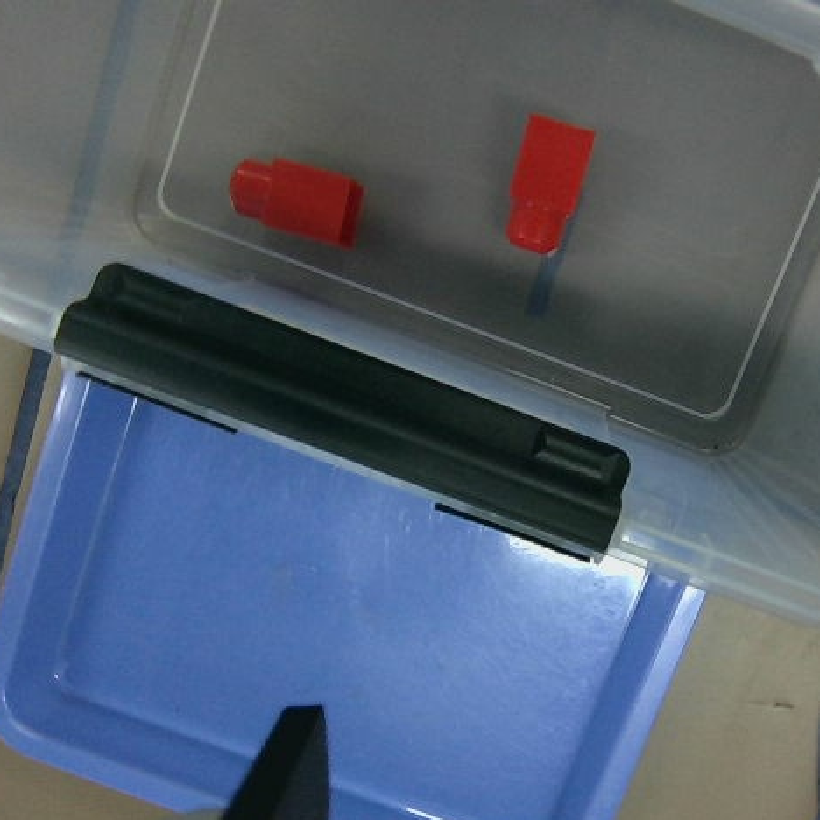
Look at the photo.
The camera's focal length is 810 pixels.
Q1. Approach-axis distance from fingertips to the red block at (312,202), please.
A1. I'd say 22.4cm.

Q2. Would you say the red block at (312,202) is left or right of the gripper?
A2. Left, no doubt.

